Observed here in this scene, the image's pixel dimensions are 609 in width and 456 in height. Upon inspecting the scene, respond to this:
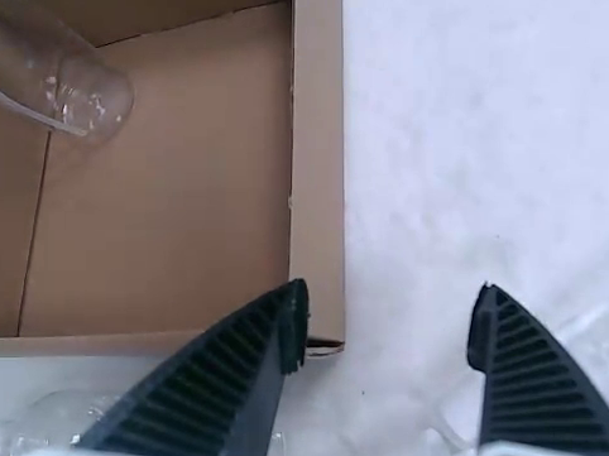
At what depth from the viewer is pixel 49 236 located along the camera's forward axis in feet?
0.864

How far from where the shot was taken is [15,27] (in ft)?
0.748

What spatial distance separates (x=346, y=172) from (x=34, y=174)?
0.495ft

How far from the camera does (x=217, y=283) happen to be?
0.735 ft

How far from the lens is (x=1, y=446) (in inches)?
9.55

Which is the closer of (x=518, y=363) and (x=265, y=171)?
(x=518, y=363)

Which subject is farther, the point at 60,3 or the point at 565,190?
the point at 60,3

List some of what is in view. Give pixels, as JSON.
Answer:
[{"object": "clear bottle", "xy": [36, 445]}]

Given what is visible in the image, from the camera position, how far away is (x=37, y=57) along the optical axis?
238mm

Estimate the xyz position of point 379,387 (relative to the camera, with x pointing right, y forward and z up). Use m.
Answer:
(0.025, 0.192, -0.054)

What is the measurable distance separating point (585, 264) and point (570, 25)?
0.278 ft

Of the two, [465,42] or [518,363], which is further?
[465,42]

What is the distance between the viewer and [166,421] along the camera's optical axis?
3.58 inches

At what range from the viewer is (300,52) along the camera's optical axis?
18.0cm

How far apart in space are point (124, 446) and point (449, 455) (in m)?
0.125

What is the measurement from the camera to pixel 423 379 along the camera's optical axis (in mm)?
188

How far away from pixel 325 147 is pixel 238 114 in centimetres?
6.0

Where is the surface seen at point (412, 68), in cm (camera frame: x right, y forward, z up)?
(4.1, 21.3, 6.0)
